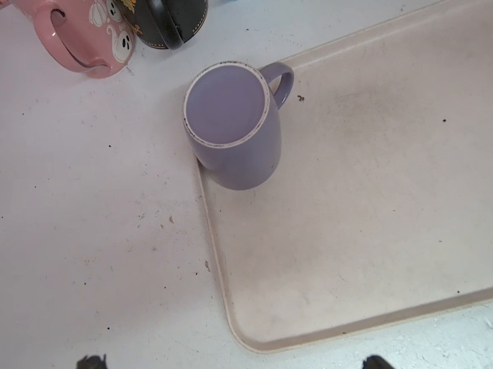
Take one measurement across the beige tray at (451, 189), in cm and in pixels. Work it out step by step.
Actual span ≈ 27.6 cm
Edge pixels: (385, 22), (454, 307)
Apparent span = sqrt((454 - 385)^2 + (307 - 22)^2) = 293 px
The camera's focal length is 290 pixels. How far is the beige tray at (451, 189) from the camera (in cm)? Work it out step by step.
Distance from the camera = focal length * actual span / apparent span = 290 * 27.6 / 293 = 27.3 cm
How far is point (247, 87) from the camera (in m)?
0.233
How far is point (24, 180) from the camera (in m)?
0.369
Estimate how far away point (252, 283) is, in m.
0.285
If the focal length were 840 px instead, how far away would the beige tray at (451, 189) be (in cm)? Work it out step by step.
Distance from the camera = focal length * actual span / apparent span = 840 * 27.6 / 293 = 79.1 cm
